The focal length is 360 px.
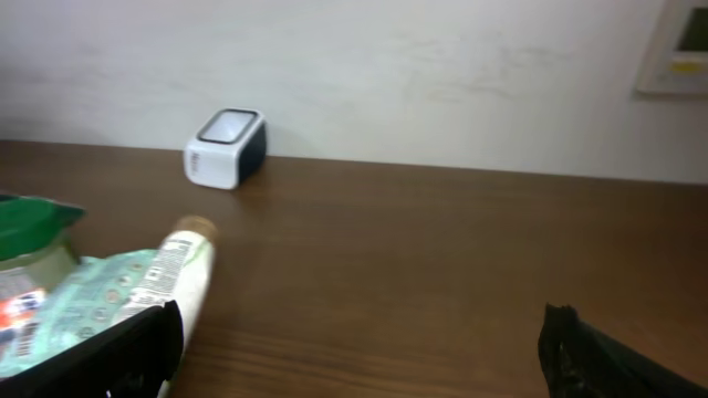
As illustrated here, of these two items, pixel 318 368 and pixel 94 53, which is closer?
pixel 318 368

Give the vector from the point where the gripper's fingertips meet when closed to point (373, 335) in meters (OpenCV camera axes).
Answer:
(0.019, 0.082, 0.210)

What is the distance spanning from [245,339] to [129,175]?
0.414 m

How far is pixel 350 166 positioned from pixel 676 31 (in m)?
0.484

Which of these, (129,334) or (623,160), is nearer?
(129,334)

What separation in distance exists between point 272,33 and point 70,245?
39.7 cm

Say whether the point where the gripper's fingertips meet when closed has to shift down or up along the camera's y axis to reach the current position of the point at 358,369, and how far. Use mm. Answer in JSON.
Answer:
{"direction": "down", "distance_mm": 98}

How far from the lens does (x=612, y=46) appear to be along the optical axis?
49.8cm

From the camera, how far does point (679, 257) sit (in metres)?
0.407

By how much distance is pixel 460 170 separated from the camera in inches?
23.81

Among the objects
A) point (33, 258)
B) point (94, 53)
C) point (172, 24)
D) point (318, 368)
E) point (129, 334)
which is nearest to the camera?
point (129, 334)

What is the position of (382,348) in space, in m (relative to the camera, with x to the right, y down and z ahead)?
(0.026, 0.124, 0.293)

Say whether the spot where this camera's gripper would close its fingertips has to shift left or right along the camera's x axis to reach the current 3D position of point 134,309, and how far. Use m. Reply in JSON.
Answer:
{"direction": "left", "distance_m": 0.167}

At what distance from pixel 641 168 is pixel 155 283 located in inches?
27.45

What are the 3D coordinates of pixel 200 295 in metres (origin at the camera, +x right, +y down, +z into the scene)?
(-0.133, 0.087, 0.318)

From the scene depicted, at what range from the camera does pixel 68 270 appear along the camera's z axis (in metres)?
0.326

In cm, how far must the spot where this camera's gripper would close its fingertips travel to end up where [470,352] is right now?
23.8

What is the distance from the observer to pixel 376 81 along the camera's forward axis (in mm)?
566

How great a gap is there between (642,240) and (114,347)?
543mm

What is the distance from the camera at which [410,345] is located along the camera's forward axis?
296mm

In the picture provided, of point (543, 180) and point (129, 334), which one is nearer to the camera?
point (129, 334)

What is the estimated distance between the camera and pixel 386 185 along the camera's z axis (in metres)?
0.552

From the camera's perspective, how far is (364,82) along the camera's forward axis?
1.864 ft

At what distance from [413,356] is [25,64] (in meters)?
0.807

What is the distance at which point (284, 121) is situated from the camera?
61.9cm

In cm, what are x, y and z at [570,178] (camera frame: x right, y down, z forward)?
(36.0, -3.2, 58.4)

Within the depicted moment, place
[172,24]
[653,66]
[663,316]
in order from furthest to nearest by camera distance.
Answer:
[172,24]
[653,66]
[663,316]
